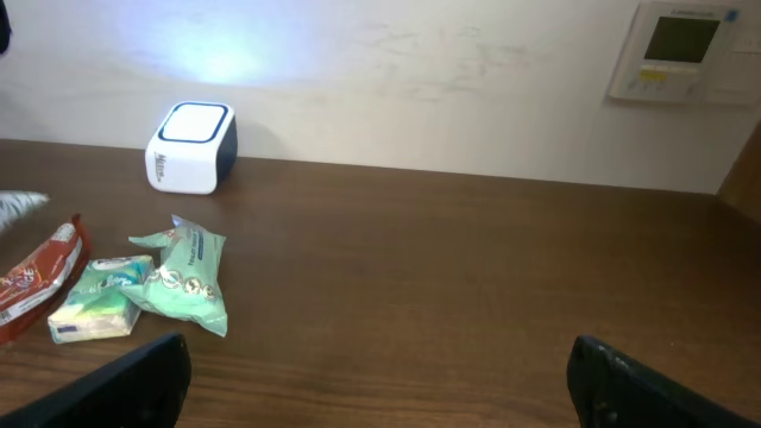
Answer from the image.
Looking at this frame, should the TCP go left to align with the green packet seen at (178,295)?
Yes.
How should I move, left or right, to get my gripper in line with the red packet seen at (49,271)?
Left.
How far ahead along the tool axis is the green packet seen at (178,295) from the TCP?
6.7 in.
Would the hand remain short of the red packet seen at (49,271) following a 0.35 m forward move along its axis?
No.
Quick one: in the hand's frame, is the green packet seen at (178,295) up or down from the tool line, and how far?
Down 4.3 in.
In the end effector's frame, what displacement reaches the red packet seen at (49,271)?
Left 10.7 in, down 4.1 in, forward 7.6 in.
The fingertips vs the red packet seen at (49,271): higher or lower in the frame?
Lower.
